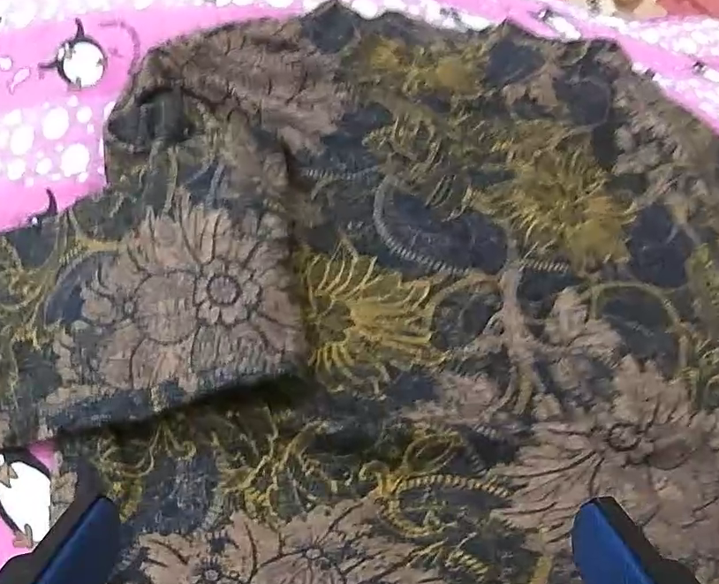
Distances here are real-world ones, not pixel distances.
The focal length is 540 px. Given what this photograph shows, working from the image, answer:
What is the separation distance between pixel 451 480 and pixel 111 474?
0.453 feet

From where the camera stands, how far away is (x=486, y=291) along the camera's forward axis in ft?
0.86

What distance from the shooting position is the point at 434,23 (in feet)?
1.19

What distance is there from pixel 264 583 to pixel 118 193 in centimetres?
20.4

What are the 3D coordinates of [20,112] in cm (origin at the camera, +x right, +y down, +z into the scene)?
(-22.3, -12.7, 30.0)

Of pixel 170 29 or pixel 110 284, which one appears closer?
pixel 110 284

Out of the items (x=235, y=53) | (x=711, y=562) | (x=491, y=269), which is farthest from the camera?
(x=235, y=53)

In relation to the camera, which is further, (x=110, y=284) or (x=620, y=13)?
(x=620, y=13)

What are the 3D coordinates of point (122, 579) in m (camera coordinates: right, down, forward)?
(-0.090, 0.106, 0.170)

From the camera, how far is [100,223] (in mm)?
255

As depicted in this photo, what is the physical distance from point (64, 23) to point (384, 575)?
0.40m

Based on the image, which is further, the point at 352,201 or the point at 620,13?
the point at 620,13

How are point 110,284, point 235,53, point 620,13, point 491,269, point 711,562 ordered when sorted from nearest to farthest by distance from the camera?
point 711,562 < point 110,284 < point 491,269 < point 235,53 < point 620,13

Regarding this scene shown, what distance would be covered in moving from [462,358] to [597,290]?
8.8 cm

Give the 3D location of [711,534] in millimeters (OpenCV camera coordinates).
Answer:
(157, 101, 186)

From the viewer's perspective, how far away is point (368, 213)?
279 millimetres

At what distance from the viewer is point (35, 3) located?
1.050ft

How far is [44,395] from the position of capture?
0.20 meters

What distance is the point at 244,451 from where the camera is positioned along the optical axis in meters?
0.21

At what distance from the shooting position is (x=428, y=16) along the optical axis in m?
0.37

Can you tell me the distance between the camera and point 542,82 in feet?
1.09

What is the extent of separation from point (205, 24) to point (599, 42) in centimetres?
28.0
